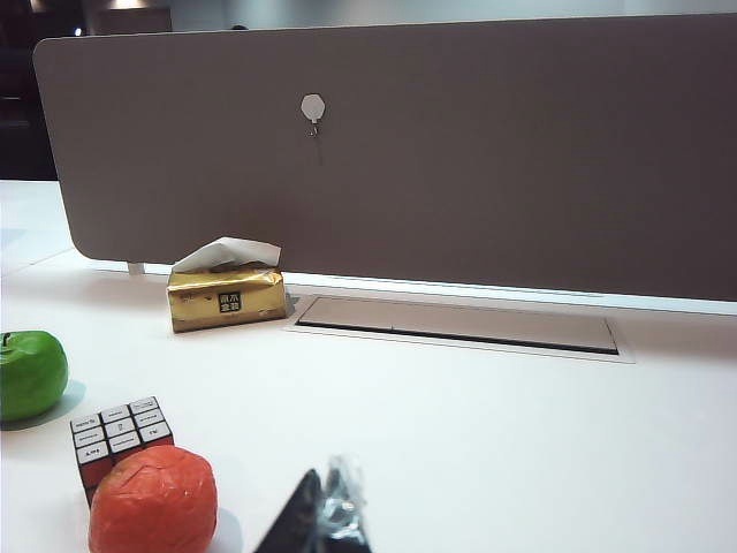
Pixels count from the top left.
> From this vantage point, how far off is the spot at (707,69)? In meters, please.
That's 0.552 m.
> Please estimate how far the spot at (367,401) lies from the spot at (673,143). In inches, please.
Around 17.3 in, point to point.
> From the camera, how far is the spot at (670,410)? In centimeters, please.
About 46.4 cm.
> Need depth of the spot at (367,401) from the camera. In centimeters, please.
Roughly 48.6 cm from the viewpoint.
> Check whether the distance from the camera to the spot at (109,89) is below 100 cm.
yes
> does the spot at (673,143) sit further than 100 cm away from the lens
no
